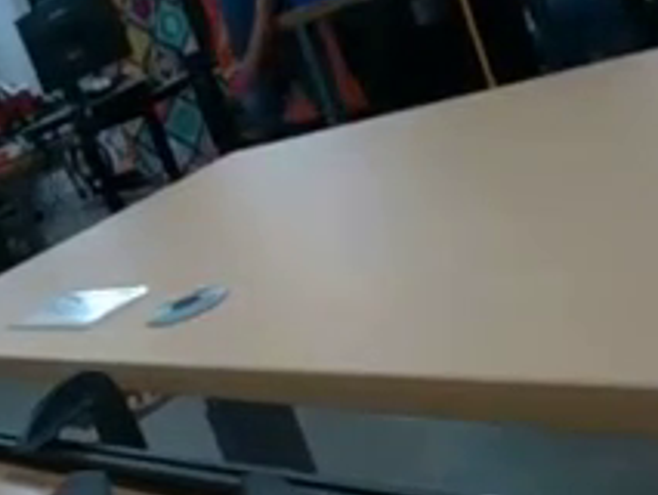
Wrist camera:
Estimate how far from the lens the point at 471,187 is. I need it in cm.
That's 90.5 cm.
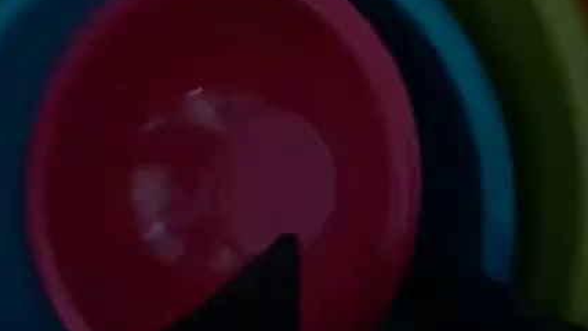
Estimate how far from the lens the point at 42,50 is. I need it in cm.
That's 13.6 cm.
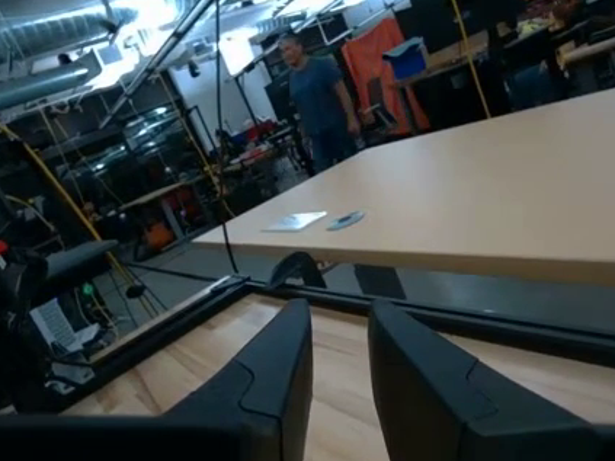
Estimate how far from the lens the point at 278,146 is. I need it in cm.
That's 430.8 cm.
